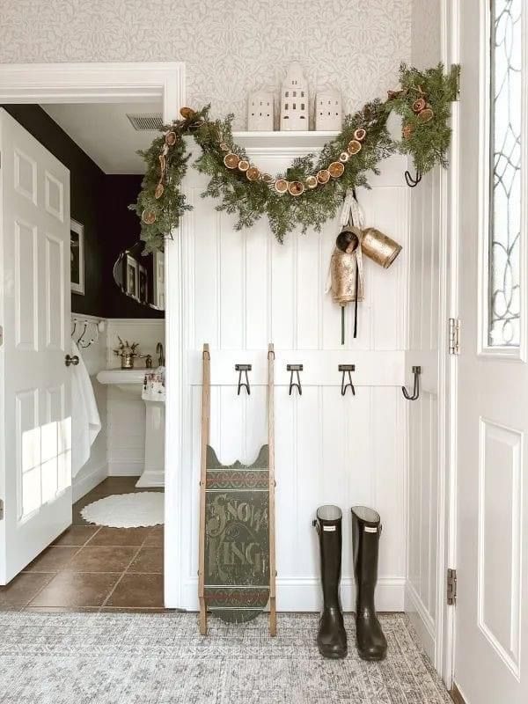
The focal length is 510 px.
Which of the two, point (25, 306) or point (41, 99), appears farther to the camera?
point (25, 306)

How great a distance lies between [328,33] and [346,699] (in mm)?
2335

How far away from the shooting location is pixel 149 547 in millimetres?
2742

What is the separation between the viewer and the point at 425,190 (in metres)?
1.82

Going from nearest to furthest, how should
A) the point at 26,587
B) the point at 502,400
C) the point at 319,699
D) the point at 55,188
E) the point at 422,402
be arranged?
the point at 502,400, the point at 319,699, the point at 422,402, the point at 26,587, the point at 55,188

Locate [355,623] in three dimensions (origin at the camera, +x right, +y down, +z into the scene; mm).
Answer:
(336, 992, 1872)

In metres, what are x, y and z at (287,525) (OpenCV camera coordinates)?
(0.09, 0.70, 2.06)

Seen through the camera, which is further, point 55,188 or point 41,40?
point 55,188

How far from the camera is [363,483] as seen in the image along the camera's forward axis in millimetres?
2055

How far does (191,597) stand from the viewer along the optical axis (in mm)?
2049

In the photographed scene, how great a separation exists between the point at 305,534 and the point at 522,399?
117cm

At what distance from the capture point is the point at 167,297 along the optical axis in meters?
2.04

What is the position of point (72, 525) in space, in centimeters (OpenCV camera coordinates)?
(-115, 105, 309)

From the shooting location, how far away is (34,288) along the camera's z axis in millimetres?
2582

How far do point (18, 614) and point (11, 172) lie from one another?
1.91 meters

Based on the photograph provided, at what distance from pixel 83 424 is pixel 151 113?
78.6 inches

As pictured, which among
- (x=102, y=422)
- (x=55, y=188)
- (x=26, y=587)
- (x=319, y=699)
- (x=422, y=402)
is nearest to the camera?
(x=319, y=699)

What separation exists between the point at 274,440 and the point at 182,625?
0.79m

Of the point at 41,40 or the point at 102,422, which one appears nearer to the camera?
the point at 41,40

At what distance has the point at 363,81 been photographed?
1.99m

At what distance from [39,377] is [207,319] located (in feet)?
3.59

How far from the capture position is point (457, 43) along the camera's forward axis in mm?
1562

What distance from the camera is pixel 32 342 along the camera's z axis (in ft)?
8.36
